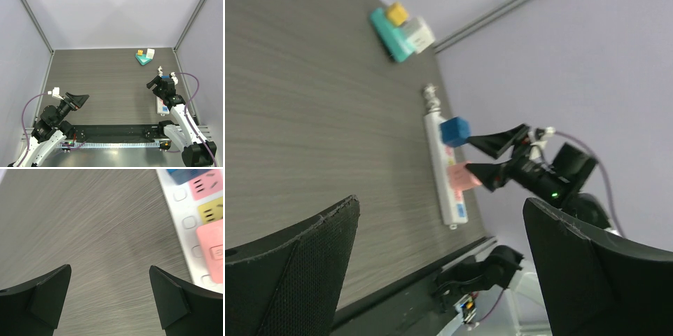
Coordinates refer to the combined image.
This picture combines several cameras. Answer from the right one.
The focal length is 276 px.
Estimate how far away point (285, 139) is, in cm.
36.8
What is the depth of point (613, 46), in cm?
77.7
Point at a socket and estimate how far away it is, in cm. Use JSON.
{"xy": [450, 203], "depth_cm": 66.3}
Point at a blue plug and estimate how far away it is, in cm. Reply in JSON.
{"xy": [455, 131], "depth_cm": 71.6}
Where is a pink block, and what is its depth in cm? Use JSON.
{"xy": [463, 175], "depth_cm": 68.7}
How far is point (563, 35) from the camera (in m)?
0.843
